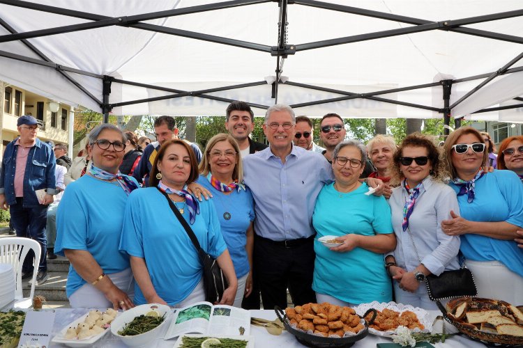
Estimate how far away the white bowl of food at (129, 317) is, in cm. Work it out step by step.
Edges: (110, 325), (168, 325)
Actual size ≈ 28.9 cm
Size in pixels = 168 - 110 = 58 px
Focal length ≈ 340 px
Distance from the camera = focal length · actual size / size in pixels = 340 · 28.9 / 58 = 169.4 cm
